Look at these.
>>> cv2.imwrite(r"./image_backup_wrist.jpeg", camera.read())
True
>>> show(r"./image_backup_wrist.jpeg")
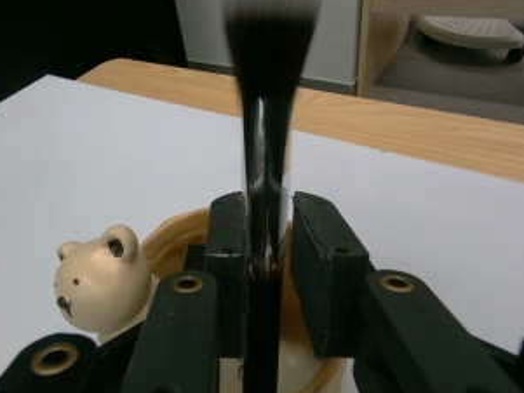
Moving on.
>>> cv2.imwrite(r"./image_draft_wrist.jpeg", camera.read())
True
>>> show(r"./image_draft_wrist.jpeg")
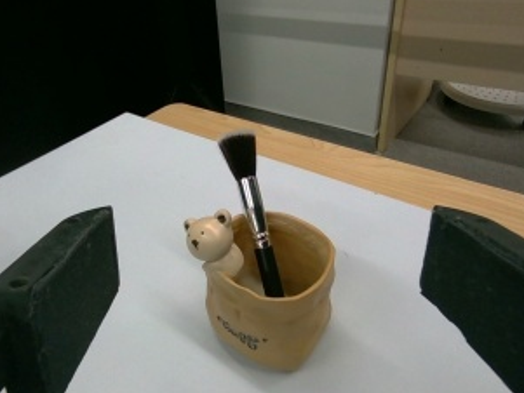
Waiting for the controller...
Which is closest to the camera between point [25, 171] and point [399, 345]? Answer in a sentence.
Point [399, 345] is closer.

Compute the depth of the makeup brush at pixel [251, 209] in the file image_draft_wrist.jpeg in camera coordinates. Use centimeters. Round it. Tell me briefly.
Around 24 centimeters.

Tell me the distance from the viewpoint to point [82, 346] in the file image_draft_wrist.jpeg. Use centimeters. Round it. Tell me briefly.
Maybe 7 centimeters.

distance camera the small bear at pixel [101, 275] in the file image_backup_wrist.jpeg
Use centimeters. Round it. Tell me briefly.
9 centimeters, roughly.

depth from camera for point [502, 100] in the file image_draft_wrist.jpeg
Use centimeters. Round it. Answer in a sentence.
Point [502, 100] in the file image_draft_wrist.jpeg sits about 164 centimeters away.

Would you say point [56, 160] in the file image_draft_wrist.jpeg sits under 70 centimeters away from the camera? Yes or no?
yes

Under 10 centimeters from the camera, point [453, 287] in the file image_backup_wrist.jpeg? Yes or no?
no

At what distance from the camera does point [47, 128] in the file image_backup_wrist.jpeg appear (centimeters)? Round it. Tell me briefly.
Looks like 35 centimeters.

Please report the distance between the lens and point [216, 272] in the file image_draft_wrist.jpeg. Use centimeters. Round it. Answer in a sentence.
I'd estimate 21 centimeters.

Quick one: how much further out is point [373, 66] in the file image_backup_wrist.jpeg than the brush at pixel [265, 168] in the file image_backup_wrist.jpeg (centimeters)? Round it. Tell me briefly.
Around 137 centimeters, I think.

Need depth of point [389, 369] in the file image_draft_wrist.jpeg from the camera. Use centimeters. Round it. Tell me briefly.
Approximately 24 centimeters.

